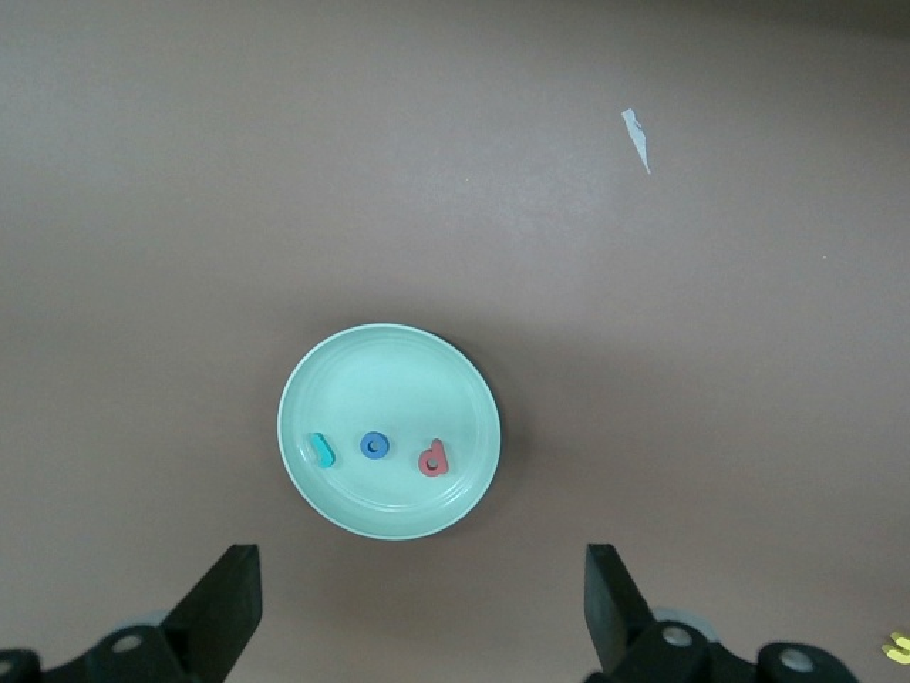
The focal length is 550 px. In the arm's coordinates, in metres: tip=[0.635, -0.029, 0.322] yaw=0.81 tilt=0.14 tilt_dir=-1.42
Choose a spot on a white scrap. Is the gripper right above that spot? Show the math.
White scrap: at (639, 138)
Going straight down, the gripper lands at: (480, 342)
Offset right in the image ≈ 0.132 m
Offset up in the image ≈ 0.167 m
Image right, in the arm's axes = (cos(yaw), sin(yaw)) = (cos(0.81), sin(0.81)) = (0.689, 0.724)
Image up, in the arm's axes = (-sin(yaw), cos(yaw)) = (-0.724, 0.689)
Move = offset right · image right + offset up · image up = 0.132 · (0.689, 0.724) + 0.167 · (-0.724, 0.689) = (-0.030, 0.211) m
Target = tip + move = (0.635, -0.029) + (-0.030, 0.211) = (0.605, 0.182) m
Distance to move = √((-0.030)² + 0.211²) = 0.213 m
Lined up (within 0.02 m)? 0.213 ≥ 0.02, so no
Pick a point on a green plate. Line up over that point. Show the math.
Green plate: at (386, 367)
Going straight down, the gripper lands at: (480, 342)
Offset right in the image ≈ -0.085 m
Offset up in the image ≈ -0.022 m
Image right, in the arm's axes = (cos(yaw), sin(yaw)) = (cos(0.81), sin(0.81)) = (0.689, 0.724)
Image up, in the arm's axes = (-sin(yaw), cos(yaw)) = (-0.724, 0.689)
Move = offset right · image right + offset up · image up = -0.085 · (0.689, 0.724) + (-0.022) · (-0.724, 0.689) = (-0.043, -0.077) m
Target = tip + move = (0.635, -0.029) + (-0.043, -0.077) = (0.592, -0.106) m
Distance to move = √((-0.043)² + (-0.077)²) = 0.088 m
Lined up already (within 0.02 m)? 0.088 ≥ 0.02, so no
